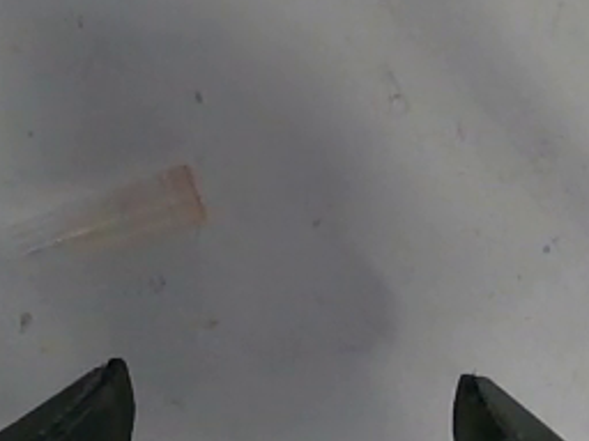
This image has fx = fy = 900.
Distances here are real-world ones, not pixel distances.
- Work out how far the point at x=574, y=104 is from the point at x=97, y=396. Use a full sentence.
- The direct distance between the point at x=574, y=104 and the point at x=97, y=396 works out to 10.6 cm.
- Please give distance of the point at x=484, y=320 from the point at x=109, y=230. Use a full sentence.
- The 3D distance between the point at x=484, y=320 and the point at x=109, y=230 comes to 8.5 cm.
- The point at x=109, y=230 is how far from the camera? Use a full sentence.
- The range from the camera to the point at x=109, y=230 is 15.8 cm.
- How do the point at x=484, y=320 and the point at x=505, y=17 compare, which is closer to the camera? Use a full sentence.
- Measured from the camera, the closer of the point at x=484, y=320 and the point at x=505, y=17 is the point at x=505, y=17.
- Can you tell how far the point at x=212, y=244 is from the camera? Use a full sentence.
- The distance from the camera to the point at x=212, y=244 is 16.5 cm.
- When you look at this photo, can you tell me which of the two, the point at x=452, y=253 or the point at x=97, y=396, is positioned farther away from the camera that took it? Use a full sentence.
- Of the point at x=452, y=253 and the point at x=97, y=396, the more distant from the viewpoint is the point at x=452, y=253.
